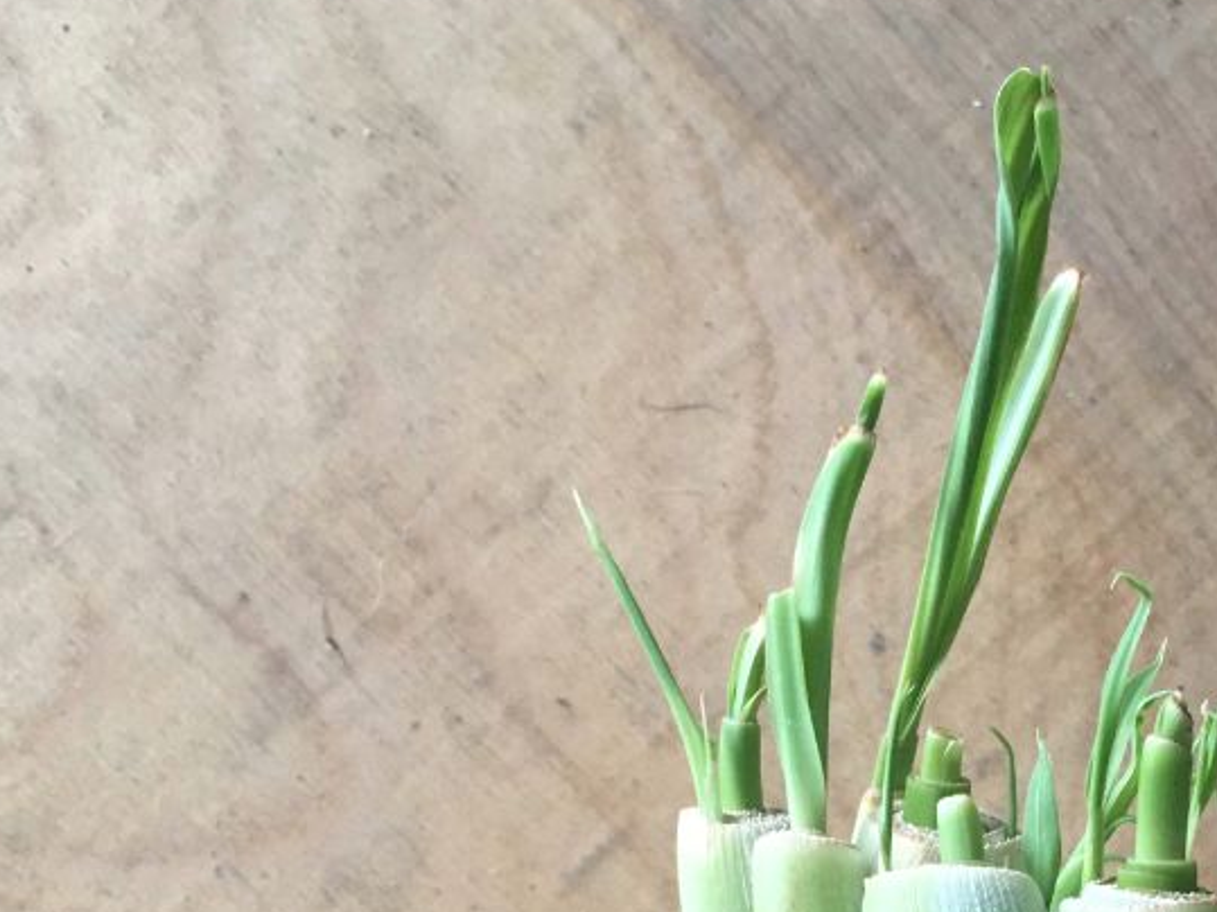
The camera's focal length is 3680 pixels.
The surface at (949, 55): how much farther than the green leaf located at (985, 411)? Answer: 3.5 inches
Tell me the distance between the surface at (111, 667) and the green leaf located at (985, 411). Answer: 5.1 inches
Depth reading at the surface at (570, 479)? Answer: 16.6 inches
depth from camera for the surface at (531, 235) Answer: 16.6 inches
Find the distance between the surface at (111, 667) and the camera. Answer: 16.5 inches
